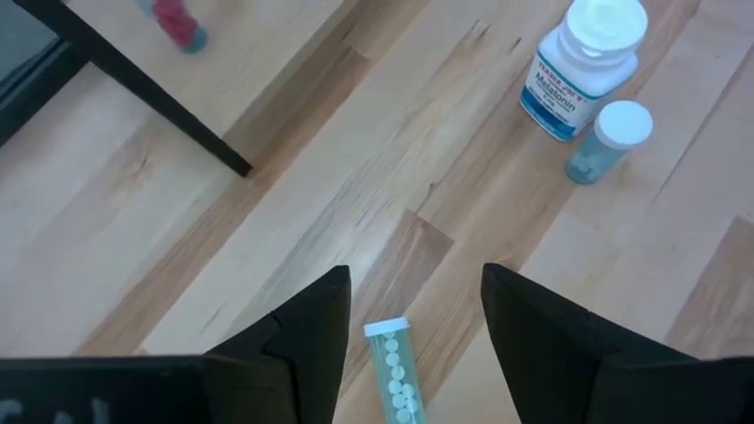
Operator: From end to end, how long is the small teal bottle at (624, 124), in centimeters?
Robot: 6
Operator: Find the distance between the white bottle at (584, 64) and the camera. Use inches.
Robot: 8
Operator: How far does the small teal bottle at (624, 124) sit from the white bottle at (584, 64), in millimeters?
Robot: 38
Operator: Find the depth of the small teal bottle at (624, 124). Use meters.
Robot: 0.20
